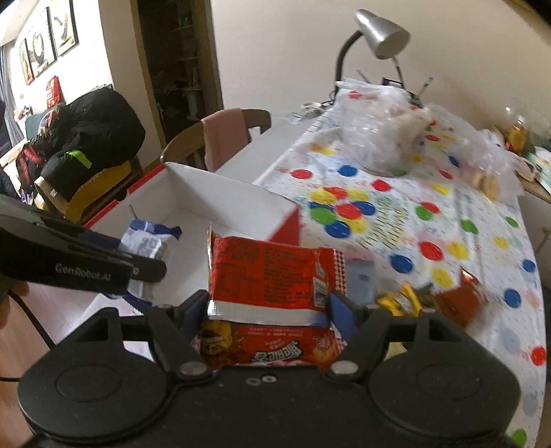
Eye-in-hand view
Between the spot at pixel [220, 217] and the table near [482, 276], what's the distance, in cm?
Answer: 48.0
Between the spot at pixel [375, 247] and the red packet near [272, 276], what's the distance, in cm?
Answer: 31.7
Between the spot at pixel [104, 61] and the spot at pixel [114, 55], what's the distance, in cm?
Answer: 8.9
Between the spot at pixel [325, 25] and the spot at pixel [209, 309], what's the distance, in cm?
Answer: 104.4
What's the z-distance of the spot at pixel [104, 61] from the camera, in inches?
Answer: 48.3
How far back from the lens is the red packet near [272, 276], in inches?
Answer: 5.1
